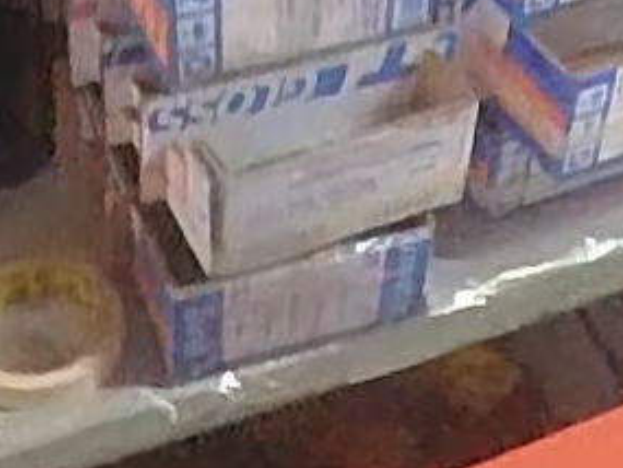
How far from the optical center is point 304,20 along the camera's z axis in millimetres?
704

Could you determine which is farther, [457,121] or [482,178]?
[482,178]

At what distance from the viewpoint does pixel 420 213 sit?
2.481ft

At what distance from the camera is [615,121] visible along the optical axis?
77.9 centimetres

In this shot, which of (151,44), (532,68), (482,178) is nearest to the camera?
(151,44)

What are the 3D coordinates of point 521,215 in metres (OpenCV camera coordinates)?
(0.136, -0.012, 0.890)

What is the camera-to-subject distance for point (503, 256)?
33.51 inches

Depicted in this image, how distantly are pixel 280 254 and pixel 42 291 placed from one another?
176 millimetres

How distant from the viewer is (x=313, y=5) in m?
0.700

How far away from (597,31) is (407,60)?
0.165m

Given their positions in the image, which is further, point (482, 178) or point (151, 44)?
point (482, 178)

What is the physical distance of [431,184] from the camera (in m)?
0.744

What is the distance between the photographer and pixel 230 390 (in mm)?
785

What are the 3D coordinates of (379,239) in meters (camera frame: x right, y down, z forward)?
(0.037, 0.003, 0.748)

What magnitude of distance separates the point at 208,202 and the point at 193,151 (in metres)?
0.027

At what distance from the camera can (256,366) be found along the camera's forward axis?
2.556ft

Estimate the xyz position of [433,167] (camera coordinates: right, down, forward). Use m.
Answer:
(0.066, -0.036, 0.736)

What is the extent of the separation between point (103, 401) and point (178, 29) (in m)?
0.214

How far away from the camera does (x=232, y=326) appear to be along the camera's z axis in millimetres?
746

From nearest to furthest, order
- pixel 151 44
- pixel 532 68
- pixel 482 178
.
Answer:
1. pixel 151 44
2. pixel 532 68
3. pixel 482 178

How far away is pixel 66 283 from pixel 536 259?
292mm

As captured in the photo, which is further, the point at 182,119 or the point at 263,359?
the point at 263,359

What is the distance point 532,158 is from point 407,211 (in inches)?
4.63
